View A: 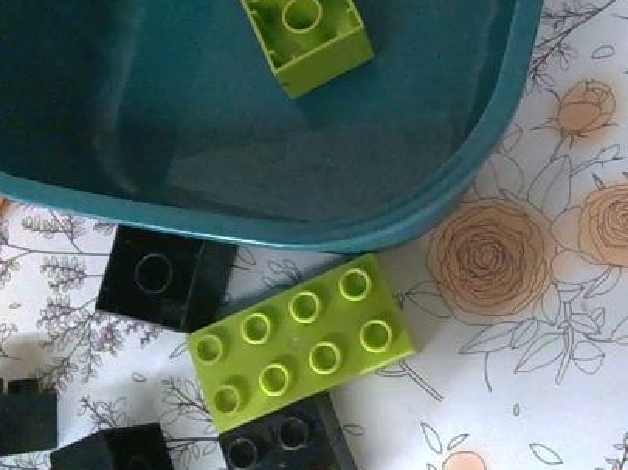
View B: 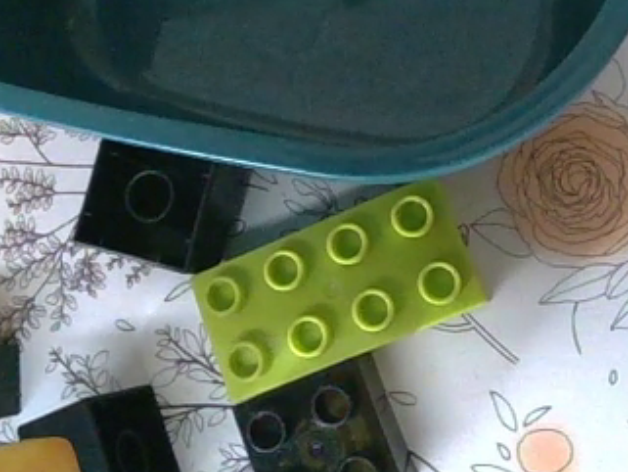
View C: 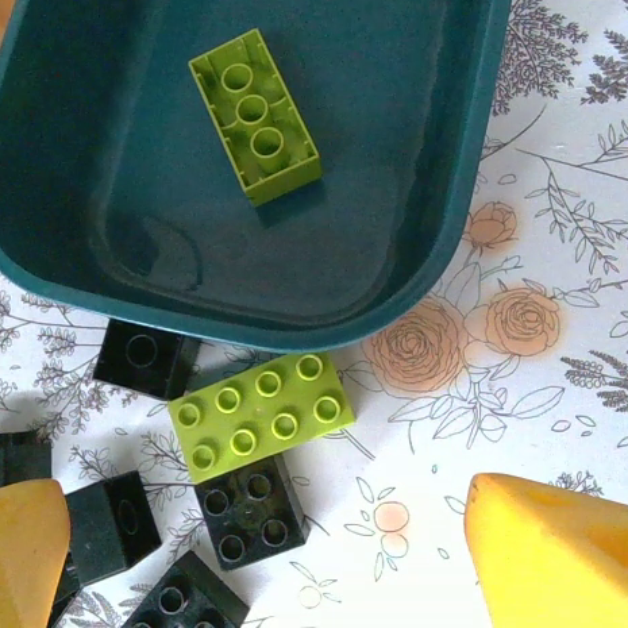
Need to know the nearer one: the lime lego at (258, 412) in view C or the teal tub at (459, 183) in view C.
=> The teal tub.
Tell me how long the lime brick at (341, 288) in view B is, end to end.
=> 6.3 cm.
